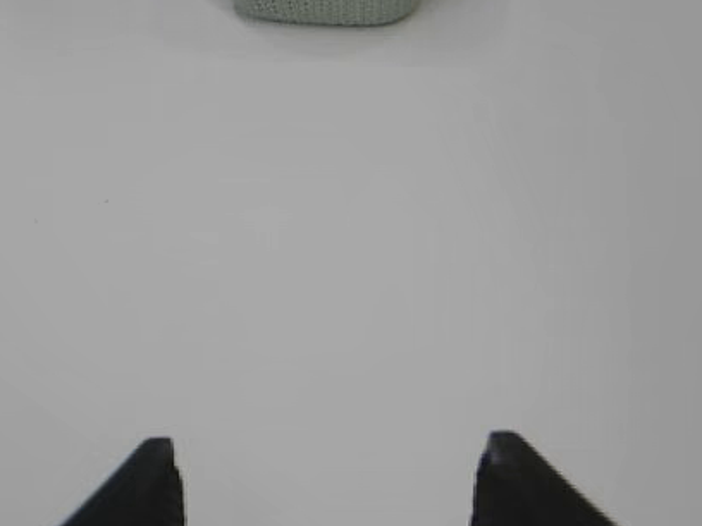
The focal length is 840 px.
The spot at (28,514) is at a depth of 34.5 cm.
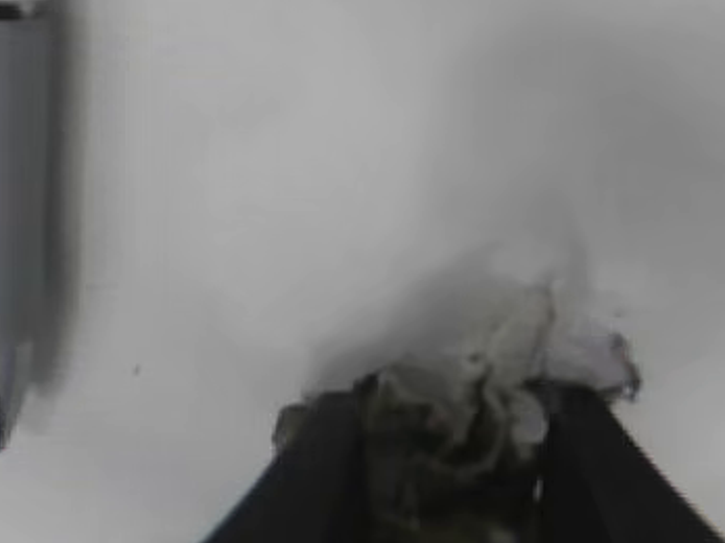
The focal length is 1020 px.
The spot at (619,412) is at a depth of 13.0 cm.
